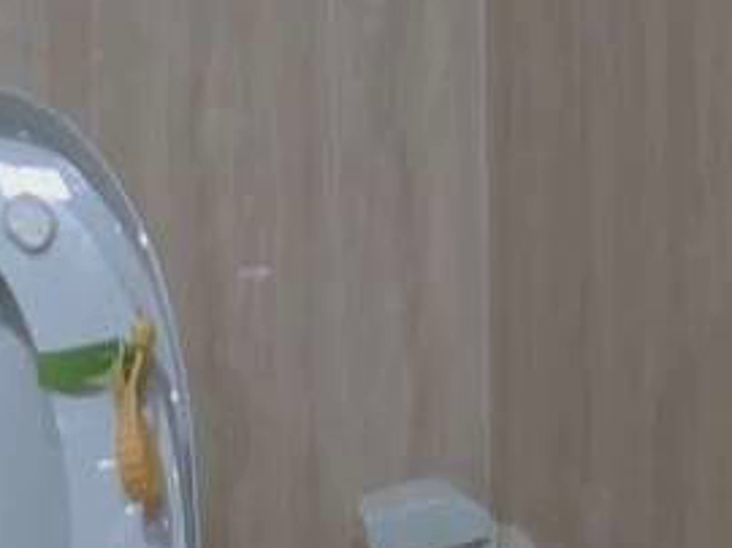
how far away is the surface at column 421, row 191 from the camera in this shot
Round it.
90 cm
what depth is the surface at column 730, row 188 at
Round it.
50 cm
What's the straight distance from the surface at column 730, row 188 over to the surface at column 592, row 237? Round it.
17 cm
